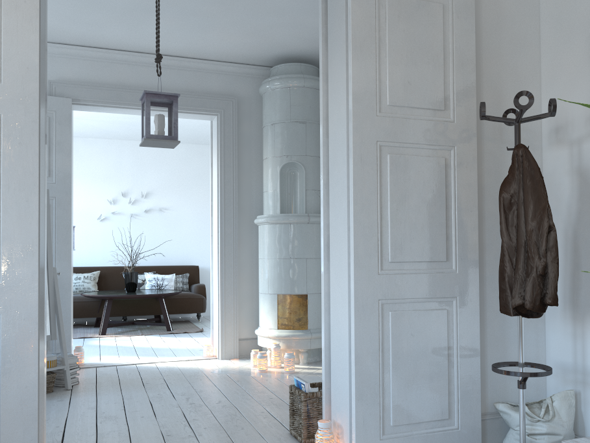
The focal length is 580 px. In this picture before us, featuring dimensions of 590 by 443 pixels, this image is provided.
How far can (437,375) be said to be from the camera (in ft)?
8.68

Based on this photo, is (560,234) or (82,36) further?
(82,36)

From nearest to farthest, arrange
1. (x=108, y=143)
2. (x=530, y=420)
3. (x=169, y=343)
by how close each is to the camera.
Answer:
(x=530, y=420) < (x=169, y=343) < (x=108, y=143)

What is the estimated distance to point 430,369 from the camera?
264 cm

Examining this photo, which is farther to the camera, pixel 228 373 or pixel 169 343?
pixel 169 343

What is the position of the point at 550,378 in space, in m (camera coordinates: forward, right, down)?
(2.92, 1.33, 0.81)

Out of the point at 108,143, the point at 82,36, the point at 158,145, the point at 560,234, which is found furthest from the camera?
the point at 108,143

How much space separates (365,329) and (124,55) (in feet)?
12.5

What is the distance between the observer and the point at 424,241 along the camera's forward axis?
2.66 m

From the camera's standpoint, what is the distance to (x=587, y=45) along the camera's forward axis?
2.76 meters

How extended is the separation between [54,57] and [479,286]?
4.18 m

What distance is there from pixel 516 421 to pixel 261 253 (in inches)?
118

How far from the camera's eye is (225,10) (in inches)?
173

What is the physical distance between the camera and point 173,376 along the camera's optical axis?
465 cm

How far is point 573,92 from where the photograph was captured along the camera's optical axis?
2835 millimetres

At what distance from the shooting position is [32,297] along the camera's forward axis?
213 centimetres

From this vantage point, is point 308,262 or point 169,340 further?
point 169,340

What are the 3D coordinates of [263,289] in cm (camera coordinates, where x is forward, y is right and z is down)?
(524, -28, 62)

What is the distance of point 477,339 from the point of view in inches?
107

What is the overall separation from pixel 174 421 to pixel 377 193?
1.87 meters

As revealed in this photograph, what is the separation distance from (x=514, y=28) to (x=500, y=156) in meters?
0.68

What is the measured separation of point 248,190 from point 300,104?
38.9 inches

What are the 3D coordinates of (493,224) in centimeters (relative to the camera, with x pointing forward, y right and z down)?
(290, 101, 1)
